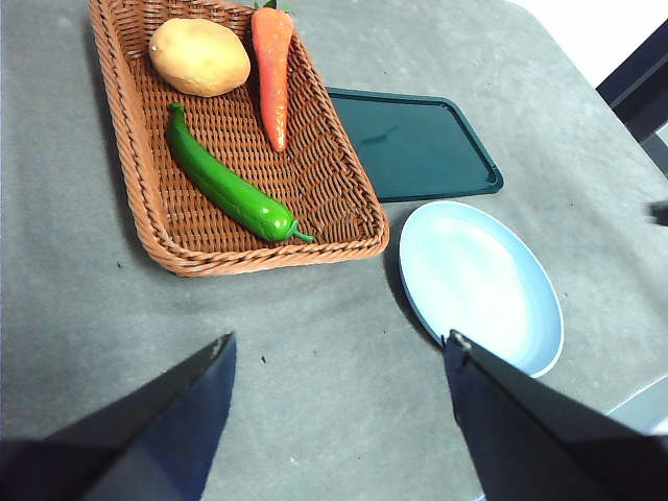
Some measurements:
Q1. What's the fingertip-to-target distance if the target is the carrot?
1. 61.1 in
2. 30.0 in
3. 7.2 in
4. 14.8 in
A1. 4

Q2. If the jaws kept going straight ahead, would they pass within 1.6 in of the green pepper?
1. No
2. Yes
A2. 1

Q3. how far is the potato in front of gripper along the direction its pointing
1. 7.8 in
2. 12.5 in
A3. 2

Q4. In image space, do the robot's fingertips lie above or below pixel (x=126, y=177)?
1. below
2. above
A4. 1

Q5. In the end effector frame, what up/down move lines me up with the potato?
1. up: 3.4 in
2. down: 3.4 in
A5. 1

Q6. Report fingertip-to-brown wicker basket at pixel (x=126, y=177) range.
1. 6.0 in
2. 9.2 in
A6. 2

